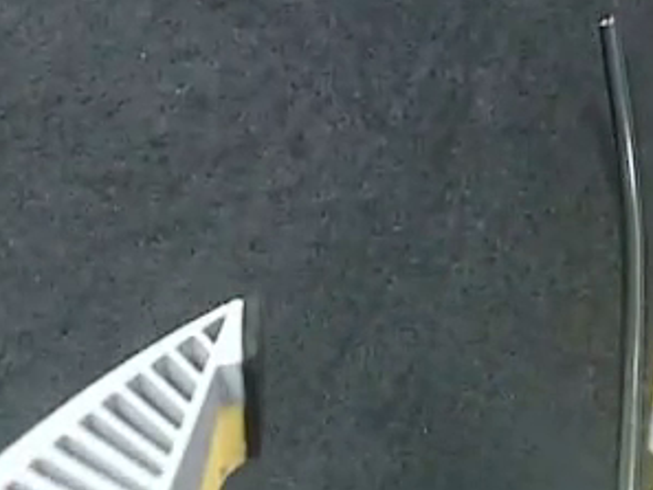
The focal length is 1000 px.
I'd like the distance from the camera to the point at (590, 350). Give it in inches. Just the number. 9.5
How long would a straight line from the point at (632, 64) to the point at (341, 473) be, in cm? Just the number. 13.5
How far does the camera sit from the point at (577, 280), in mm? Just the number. 247
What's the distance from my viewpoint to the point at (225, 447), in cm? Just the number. 11.7
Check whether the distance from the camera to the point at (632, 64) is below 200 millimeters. No.
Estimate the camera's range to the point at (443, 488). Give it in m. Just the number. 0.225
